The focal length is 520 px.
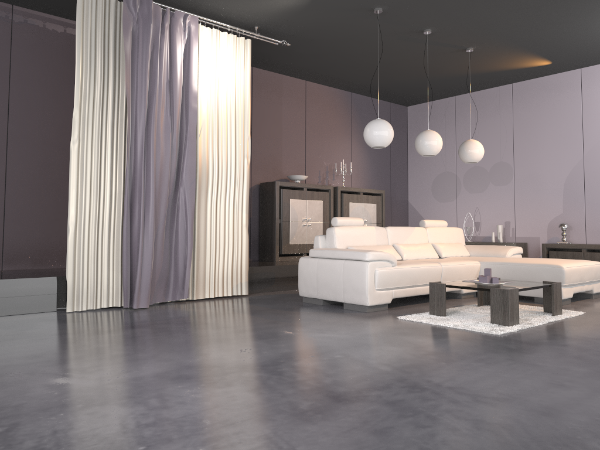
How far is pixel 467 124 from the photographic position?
337 inches

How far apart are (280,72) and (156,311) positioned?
13.8 feet

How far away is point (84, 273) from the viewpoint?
4527 mm

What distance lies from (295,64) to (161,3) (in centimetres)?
234

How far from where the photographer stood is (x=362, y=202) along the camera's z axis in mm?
8020

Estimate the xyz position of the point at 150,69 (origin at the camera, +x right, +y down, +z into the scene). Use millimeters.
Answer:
(-1403, -1223, 4884)

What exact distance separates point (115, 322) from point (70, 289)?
752mm

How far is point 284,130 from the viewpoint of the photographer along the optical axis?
7594mm

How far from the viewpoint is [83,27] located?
4.64 metres

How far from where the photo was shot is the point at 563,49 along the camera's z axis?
6.51 m

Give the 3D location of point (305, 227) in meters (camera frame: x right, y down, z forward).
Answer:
(0.08, 0.39, 7.23)

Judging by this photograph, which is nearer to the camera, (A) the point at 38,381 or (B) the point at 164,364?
(A) the point at 38,381

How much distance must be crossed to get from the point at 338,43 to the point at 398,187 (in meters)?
3.61

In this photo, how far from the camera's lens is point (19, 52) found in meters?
5.33

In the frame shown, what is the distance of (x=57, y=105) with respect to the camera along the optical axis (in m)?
5.55

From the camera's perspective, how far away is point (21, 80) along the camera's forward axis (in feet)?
17.5

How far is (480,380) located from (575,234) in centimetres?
562

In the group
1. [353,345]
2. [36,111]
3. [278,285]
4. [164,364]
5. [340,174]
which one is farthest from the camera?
[340,174]

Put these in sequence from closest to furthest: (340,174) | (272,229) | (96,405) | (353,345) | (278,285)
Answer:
(96,405), (353,345), (278,285), (272,229), (340,174)

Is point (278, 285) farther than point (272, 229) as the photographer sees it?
No

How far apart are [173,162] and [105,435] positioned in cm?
348

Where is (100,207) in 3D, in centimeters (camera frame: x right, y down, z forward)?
(-179, 7, 465)

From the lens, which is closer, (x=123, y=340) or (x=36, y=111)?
(x=123, y=340)
